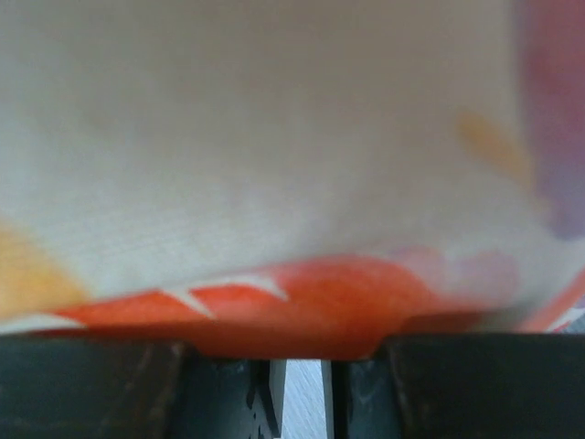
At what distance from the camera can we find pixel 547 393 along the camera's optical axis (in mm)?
31

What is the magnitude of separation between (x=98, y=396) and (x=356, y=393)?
3.1 cm

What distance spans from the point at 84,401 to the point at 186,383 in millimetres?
10

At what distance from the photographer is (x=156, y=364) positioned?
3.4 cm

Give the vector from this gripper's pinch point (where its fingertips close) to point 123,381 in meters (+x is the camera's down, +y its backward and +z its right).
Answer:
(-0.006, 0.115, -0.018)

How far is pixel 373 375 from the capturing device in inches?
1.81

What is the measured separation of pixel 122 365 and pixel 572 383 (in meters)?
0.038

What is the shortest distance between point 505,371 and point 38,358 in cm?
4.0

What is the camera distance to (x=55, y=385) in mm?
33

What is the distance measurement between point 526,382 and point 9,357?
0.044 meters

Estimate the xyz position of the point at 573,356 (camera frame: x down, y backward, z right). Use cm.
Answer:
(1.2, -3.3, 2.4)

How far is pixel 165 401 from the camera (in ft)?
0.119

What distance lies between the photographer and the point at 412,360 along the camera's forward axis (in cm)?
3.3

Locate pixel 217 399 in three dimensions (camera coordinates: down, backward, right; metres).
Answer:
(0.024, -0.052, -0.010)

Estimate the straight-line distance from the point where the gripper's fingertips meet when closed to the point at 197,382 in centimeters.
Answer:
10.6

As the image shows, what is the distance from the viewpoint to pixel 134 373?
35 mm

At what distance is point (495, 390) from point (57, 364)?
3.7cm

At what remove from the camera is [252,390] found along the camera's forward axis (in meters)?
0.064

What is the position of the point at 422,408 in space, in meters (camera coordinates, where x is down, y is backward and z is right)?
(0.016, -0.033, 0.011)

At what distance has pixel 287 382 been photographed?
299mm
